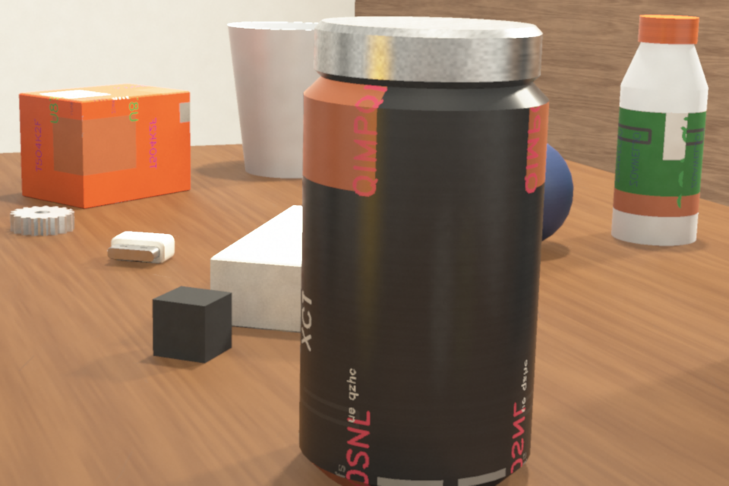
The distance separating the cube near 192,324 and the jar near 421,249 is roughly 6.2 inches.
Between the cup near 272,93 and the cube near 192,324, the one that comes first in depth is the cube.
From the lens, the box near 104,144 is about 29.5 inches away.
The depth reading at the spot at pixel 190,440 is 15.9 inches.
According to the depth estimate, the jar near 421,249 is 13.5 inches from the camera.
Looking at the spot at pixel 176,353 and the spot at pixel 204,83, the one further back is the spot at pixel 204,83.
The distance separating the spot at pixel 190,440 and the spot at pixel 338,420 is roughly 2.5 inches.
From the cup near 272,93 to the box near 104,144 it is 5.3 inches.
